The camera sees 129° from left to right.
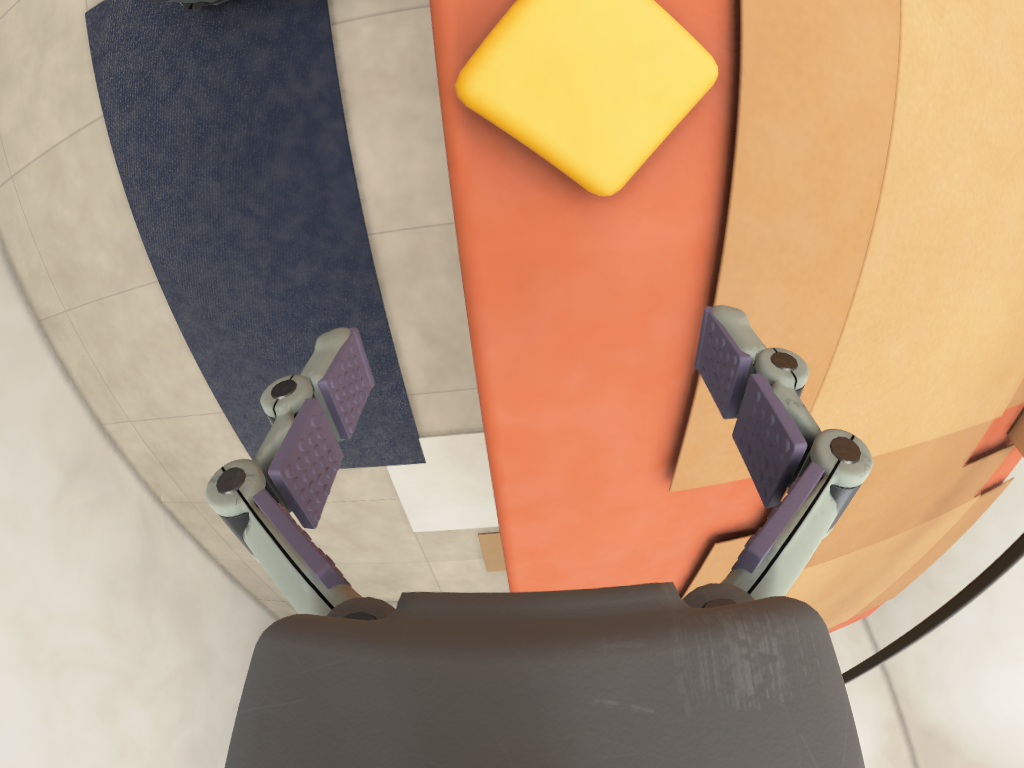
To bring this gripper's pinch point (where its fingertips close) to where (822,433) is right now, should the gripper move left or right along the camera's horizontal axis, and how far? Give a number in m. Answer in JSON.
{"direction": "right", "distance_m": 0.061}

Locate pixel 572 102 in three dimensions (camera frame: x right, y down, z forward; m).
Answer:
(0.027, -0.128, 0.179)

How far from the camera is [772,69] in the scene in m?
0.180

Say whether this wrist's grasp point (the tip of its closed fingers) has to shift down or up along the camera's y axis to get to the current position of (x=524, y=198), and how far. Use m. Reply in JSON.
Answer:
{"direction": "up", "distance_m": 0.092}

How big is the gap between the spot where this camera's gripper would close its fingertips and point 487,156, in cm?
14.1

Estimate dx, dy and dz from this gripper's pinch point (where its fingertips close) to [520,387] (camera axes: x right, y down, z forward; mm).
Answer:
(0, 15, 191)

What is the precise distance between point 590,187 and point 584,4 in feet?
0.302

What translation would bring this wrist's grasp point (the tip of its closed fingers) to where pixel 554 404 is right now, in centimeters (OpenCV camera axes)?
(2.6, 2.8, 20.4)

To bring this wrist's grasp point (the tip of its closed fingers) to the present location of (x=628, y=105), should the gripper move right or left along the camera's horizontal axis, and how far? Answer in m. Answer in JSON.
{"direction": "right", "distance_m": 0.048}

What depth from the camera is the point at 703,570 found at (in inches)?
20.99

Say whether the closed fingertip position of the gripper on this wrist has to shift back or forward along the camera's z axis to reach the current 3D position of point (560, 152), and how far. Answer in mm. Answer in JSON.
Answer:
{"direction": "forward", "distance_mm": 56}

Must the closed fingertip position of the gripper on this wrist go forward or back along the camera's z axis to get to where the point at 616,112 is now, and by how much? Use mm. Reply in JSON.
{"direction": "forward", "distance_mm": 43}

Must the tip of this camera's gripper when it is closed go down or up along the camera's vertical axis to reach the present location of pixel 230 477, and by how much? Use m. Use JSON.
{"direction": "down", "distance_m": 0.033}

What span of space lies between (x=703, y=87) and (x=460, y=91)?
11.6cm

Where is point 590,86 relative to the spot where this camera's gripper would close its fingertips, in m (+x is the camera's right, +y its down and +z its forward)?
(0.029, -0.122, 0.034)

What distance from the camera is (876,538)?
23.48 inches

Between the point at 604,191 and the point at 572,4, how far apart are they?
0.095m

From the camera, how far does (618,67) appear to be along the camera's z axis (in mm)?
168

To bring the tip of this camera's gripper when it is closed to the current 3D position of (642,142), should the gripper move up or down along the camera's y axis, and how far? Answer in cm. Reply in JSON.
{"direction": "up", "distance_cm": 10.4}

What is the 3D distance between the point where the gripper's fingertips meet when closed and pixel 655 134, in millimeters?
135
